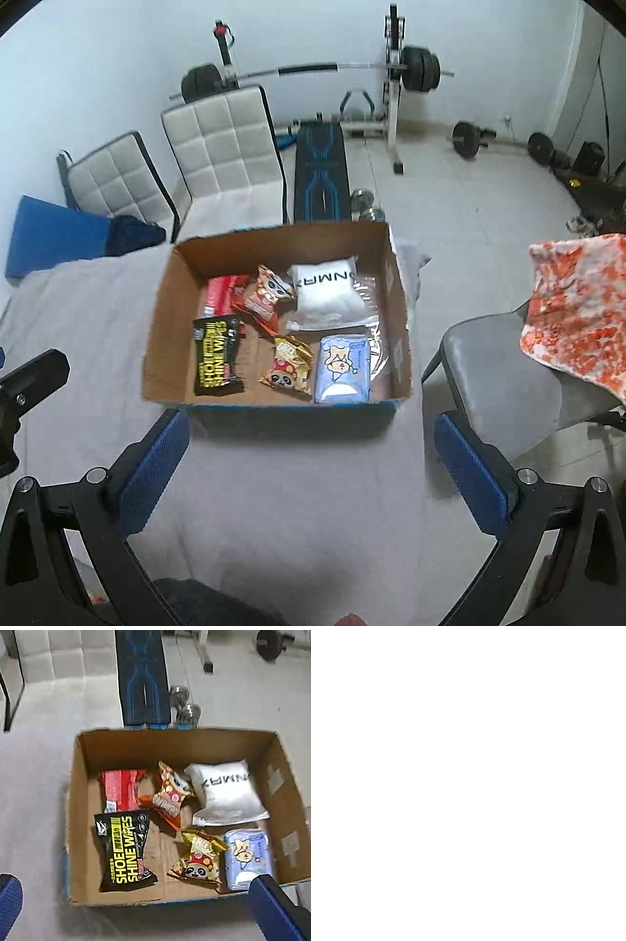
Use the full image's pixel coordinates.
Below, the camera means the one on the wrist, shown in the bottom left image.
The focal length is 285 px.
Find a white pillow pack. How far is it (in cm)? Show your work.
Location: (227, 794)
Edge pixels: (223, 763), (231, 825)
Span in the image = √((231 − 223)² + (825 − 763)²) = 63 px
Physical span ≈ 10.3 cm
Distance = focal length × physical span / span in the image = 285 × 10.3 / 63 = 46.6 cm
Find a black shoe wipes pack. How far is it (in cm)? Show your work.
Location: (125, 853)
Edge pixels: (122, 811), (129, 890)
Span in the image = √((129 − 122)² + (890 − 811)²) = 79 px
Physical span ≈ 12.1 cm
Distance = focal length × physical span / span in the image = 285 × 12.1 / 79 = 43.7 cm
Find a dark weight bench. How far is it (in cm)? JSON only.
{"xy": [144, 679], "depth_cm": 149.8}
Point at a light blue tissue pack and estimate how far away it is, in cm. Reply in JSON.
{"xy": [248, 857], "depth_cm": 41.3}
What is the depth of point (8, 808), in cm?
47.5
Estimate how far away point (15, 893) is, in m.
0.110
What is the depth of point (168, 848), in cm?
45.2
